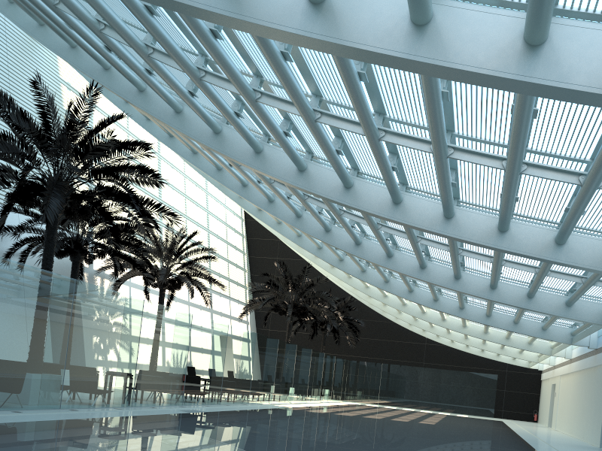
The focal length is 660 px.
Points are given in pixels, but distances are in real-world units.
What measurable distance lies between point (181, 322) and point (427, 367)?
26347 millimetres

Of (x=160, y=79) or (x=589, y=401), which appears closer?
(x=160, y=79)

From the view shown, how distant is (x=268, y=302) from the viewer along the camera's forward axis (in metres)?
31.5

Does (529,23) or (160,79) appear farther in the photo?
(160,79)

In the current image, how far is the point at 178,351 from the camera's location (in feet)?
58.5

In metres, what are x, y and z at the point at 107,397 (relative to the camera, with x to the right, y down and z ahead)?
(-4.38, 3.83, 14.42)

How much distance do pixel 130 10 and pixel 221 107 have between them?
2.73 metres

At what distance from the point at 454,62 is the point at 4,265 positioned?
8.73m

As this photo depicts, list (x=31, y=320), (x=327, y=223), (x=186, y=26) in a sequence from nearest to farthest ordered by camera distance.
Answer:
(x=186, y=26) → (x=31, y=320) → (x=327, y=223)

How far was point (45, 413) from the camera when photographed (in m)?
11.7

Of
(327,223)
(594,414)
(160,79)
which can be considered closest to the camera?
(160,79)

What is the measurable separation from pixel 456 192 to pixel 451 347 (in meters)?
31.2

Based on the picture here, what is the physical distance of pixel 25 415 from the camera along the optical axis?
11.1 m

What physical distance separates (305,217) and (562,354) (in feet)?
49.3

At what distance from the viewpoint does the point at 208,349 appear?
1976 centimetres

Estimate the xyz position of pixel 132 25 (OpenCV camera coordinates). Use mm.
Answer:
(-2559, -2953, 10816)

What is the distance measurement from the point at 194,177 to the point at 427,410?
19.7 metres

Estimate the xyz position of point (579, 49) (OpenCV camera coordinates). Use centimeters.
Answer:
(222, -137, 558)

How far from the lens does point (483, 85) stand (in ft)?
19.4

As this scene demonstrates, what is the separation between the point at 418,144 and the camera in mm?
9136

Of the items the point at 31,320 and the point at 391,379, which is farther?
the point at 391,379

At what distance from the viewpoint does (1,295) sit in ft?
37.2

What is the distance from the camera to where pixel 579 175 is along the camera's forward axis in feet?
27.8
